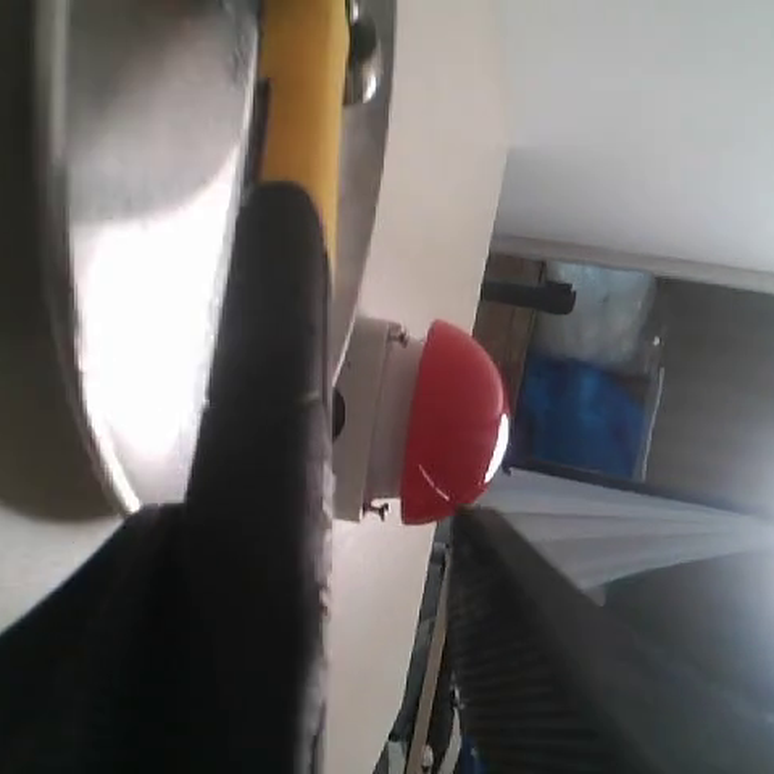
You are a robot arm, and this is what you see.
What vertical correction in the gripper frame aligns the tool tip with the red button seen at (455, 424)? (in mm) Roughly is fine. down 67 mm
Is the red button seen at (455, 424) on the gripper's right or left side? right
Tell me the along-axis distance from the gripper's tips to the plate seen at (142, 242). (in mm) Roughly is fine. ~70 mm
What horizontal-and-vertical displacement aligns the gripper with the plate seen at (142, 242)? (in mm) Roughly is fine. left 40 mm and up 33 mm
